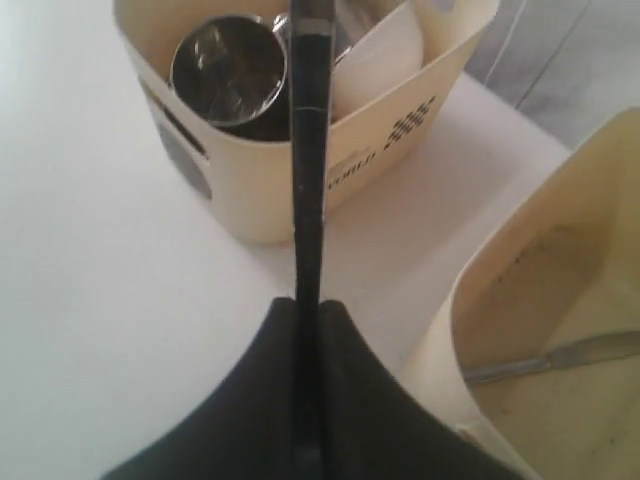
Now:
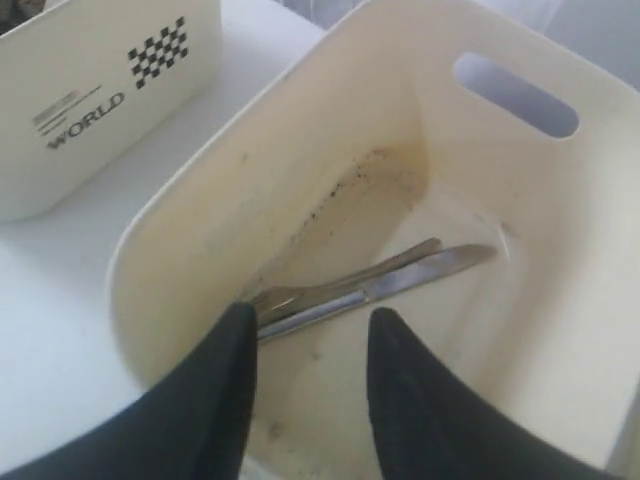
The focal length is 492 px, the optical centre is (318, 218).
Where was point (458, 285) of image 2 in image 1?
[634, 368]
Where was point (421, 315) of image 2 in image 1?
[599, 389]
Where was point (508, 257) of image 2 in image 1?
out of view
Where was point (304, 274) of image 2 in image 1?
[493, 330]
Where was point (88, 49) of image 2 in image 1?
[381, 122]
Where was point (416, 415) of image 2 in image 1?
on the gripper
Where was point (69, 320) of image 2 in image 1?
hidden
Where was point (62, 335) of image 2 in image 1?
hidden
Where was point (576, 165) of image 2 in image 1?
out of view
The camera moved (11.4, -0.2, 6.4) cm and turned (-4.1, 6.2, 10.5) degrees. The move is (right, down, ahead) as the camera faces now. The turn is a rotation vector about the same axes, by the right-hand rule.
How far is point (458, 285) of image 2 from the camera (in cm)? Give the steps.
In image 1: (634, 368)
Lens distortion: small
With the camera's turn undone = (634, 368) rotated by (4.1, -6.2, -10.5) degrees = (577, 272)
Disparity in x = 577 − 458 = 119 px
Pixels from centre = 577 − 318 = 259 px
Depth = (focal length × move right − pixels from centre × move ahead) ÷ disparity = (492 × 11.4 − 259 × 6.4) ÷ 119 = (5608.8 − 1657.6) ÷ 119 = 3951.2 ÷ 119 = 33.2 cm
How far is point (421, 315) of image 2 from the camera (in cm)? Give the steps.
In image 1: (599, 389)
Lens distortion: small
With the camera's turn undone = (599, 389) rotated by (4.1, -6.2, -10.5) degrees = (549, 297)
Disparity in x = 549 − 421 = 128 px
Pixels from centre = 549 − 318 = 231 px
Depth = (focal length × move right − pixels from centre × move ahead) ÷ disparity = (492 × 11.4 − 231 × 6.4) ÷ 128 = (5608.8 − 1478.4) ÷ 128 = 4130.4 ÷ 128 = 32.3 cm
